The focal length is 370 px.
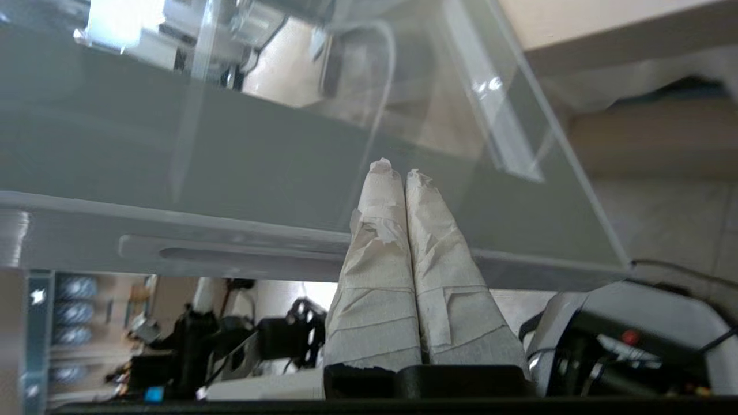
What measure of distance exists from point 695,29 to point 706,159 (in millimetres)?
537

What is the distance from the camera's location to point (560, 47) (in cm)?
36.4

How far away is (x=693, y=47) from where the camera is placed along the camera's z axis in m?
0.305

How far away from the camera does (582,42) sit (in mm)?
344

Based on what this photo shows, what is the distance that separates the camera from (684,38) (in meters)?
0.296

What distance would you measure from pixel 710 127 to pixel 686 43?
47.2cm

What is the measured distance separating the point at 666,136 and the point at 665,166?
0.120m

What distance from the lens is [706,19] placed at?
27.1 centimetres

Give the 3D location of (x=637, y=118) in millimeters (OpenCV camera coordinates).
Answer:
(525, -181, 736)

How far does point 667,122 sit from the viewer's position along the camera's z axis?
69.4 cm

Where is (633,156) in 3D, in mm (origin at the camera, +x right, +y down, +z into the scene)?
(543, -111, 775)

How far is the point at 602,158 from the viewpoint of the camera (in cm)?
82.2

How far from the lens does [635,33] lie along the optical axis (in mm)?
306

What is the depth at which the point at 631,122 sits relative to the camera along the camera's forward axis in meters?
0.749

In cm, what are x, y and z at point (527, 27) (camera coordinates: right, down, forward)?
(16.4, -19.1, 39.2)
